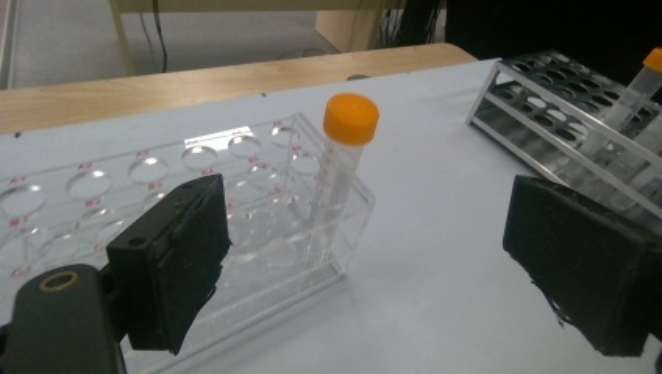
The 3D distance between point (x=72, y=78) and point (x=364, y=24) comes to 138 cm.
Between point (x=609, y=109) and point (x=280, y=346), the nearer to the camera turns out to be point (x=280, y=346).
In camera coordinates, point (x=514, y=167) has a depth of 33 cm.
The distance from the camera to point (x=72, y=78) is 146 cm.
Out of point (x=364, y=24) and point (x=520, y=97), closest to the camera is point (x=520, y=97).
